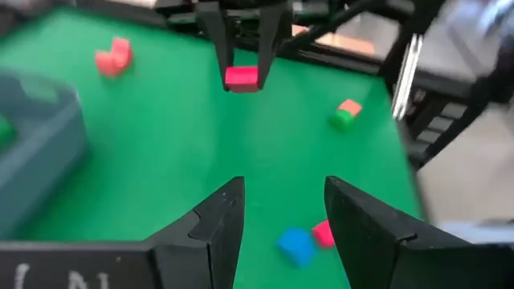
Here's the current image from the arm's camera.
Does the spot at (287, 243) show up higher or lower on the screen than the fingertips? lower
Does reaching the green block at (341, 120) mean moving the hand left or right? right
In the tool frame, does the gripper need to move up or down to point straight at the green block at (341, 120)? down
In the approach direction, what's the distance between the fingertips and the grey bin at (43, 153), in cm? 14.8 cm
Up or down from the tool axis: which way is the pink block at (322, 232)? down
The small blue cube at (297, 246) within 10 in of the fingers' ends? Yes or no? yes
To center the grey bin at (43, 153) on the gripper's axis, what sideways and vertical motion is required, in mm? 231 mm to the left, then 41 mm down
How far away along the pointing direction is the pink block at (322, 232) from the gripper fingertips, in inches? 6.2 in
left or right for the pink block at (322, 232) right
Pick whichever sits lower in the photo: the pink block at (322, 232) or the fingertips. the pink block at (322, 232)
